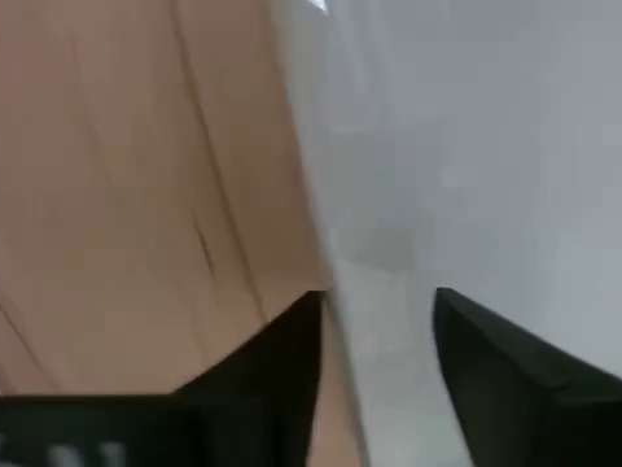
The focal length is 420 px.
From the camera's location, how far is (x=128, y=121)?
9.7cm

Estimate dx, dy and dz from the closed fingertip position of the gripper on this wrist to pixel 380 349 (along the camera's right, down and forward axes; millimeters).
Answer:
(5, 18, 25)

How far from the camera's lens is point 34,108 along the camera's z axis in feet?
0.30

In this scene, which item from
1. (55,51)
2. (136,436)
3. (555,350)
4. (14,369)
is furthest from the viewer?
(14,369)

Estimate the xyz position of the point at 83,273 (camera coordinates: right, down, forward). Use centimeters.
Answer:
(-5.7, 1.0, 10.7)

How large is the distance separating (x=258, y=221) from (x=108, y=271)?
0.04 metres

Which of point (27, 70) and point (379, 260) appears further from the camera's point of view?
point (379, 260)

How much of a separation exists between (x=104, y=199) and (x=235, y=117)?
37mm

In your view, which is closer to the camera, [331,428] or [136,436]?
[136,436]

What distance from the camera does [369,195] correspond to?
114 mm

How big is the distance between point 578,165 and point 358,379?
0.316 ft

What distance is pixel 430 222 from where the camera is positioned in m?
0.12

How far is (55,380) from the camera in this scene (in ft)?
0.38

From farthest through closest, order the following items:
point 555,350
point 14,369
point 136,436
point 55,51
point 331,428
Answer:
point 331,428 > point 14,369 > point 55,51 > point 555,350 > point 136,436

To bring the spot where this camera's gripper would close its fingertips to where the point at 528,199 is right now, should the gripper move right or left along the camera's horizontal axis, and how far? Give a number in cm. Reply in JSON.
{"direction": "right", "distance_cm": 4.9}

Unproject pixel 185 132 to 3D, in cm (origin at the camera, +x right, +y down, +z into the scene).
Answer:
(-2.9, -2.4, 10.0)

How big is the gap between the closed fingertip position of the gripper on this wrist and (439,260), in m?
0.03

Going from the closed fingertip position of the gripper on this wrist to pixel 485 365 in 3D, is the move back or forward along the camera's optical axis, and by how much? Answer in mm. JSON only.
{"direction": "back", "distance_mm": 37}

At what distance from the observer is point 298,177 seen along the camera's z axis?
4.28 inches

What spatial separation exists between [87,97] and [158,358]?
7.0 centimetres

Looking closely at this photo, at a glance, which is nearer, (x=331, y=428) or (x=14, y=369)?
(x=14, y=369)

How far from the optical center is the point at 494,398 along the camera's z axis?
0.223 ft

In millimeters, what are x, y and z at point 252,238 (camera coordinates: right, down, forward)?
(-15, 1, 112)

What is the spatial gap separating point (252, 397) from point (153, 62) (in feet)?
0.25

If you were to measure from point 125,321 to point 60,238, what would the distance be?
27mm

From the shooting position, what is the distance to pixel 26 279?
10.5cm

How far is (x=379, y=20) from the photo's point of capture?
9.9 cm
